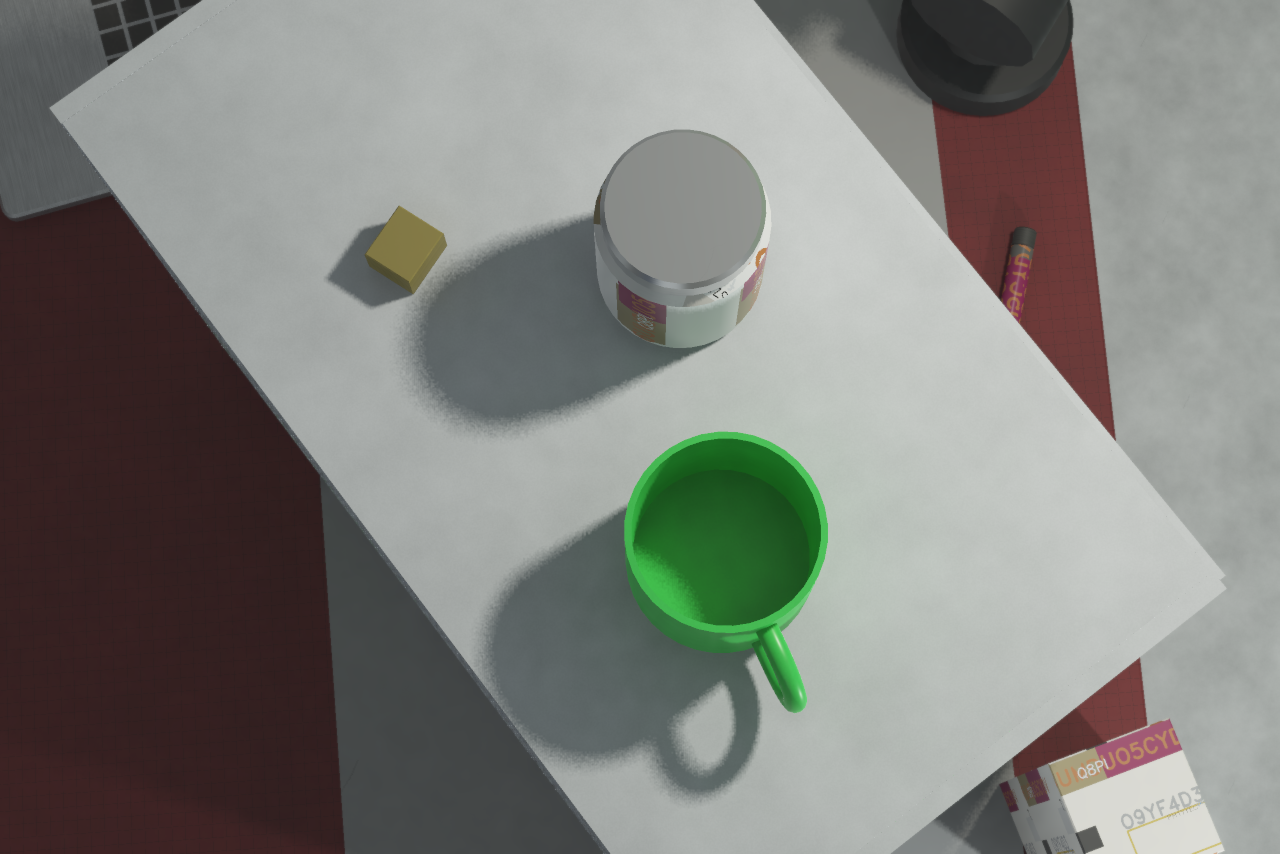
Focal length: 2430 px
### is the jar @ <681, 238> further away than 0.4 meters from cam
yes

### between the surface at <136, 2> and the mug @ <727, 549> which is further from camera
the surface at <136, 2>

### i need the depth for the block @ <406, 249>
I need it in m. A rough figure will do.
1.1 meters

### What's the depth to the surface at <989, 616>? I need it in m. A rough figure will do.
1.1 meters

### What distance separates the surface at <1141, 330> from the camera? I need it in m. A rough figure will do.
2.2 meters

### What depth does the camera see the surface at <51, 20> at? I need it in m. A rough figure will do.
1.7 meters

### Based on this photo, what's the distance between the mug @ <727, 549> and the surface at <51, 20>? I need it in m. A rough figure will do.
0.8 meters

